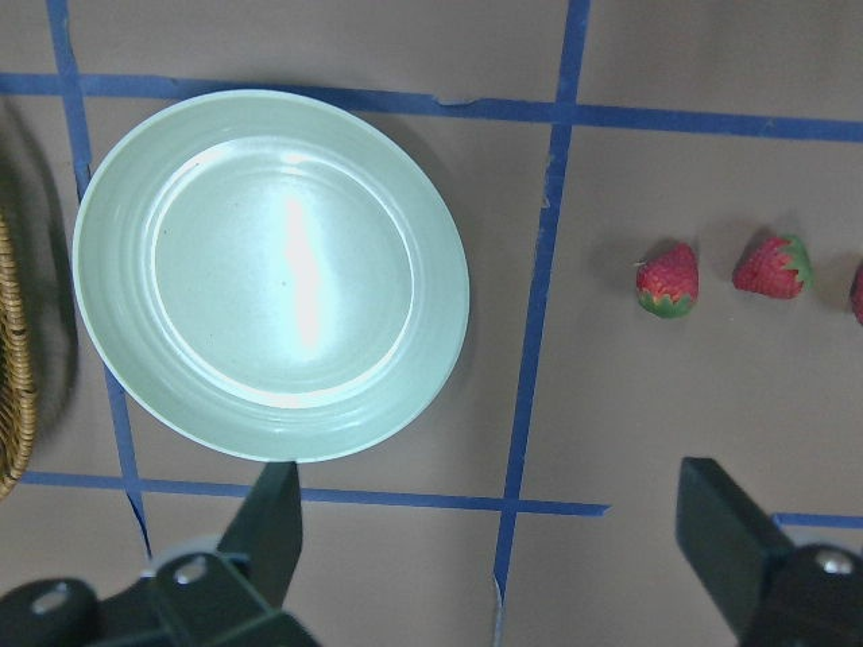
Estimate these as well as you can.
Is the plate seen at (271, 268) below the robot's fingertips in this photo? No.
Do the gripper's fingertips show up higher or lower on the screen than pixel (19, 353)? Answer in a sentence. In the shot, the gripper's fingertips appear lower than pixel (19, 353).
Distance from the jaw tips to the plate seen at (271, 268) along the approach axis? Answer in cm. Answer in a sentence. The approach depth from the fingertips to the plate seen at (271, 268) is about 17.9 cm.
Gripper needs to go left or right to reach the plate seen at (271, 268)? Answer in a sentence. Measured against the claw, the plate seen at (271, 268) lies left.
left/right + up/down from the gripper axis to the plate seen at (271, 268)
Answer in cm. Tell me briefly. Go 10.5 cm left and 3.0 cm up.
